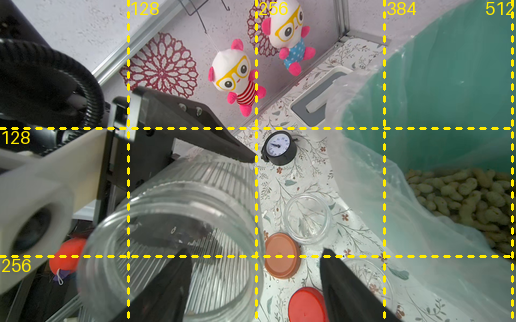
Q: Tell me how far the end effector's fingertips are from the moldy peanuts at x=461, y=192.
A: 34.2 centimetres
